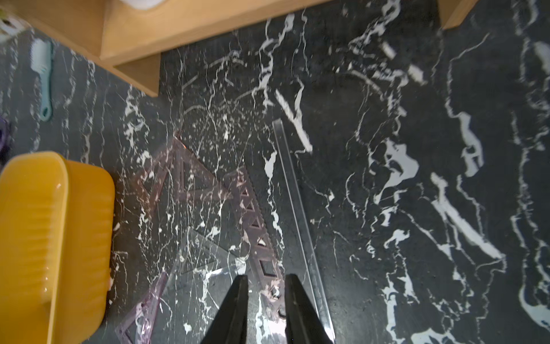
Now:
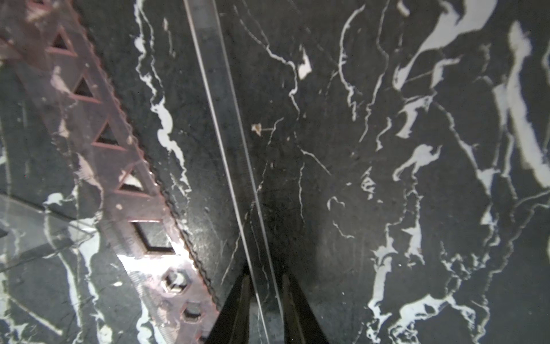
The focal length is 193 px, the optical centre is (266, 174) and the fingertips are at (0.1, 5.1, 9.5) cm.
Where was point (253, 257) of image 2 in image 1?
[313, 284]
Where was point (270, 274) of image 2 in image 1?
[322, 294]
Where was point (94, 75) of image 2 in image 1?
[253, 202]
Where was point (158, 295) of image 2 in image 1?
[267, 299]
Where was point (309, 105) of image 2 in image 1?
[335, 211]
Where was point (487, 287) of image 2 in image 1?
[478, 330]
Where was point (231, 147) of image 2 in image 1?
[301, 229]
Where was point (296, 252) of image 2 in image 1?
[335, 284]
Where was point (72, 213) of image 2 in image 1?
[238, 254]
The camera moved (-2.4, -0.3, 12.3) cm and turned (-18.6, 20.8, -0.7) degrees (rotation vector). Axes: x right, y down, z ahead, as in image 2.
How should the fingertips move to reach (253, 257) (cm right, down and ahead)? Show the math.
Same point in image 1: (313, 284)
Lens distortion: small, but non-square pixels can throw off triangulation
Estimated depth ≈ 9.6 cm
Right of the camera ≈ -0.7 cm
Down from the camera ≈ 3.9 cm
Offset = (right, down, depth) − fingertips = (-0.7, 3.9, 9.6) − (0.1, 5.1, 9.5) = (-0.8, -1.2, 0.1) cm
Is that point where the fingertips would close? maybe
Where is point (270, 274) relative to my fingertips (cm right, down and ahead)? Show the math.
Same point in image 1: (322, 294)
Lens distortion: small, but non-square pixels can throw off triangulation
Estimated depth ≈ 9.8 cm
Right of the camera ≈ 0.2 cm
Down from the camera ≈ 4.8 cm
Offset = (right, down, depth) − fingertips = (0.2, 4.8, 9.8) − (0.1, 5.1, 9.5) = (0.1, -0.3, 0.3) cm
Is that point where the fingertips would close? yes
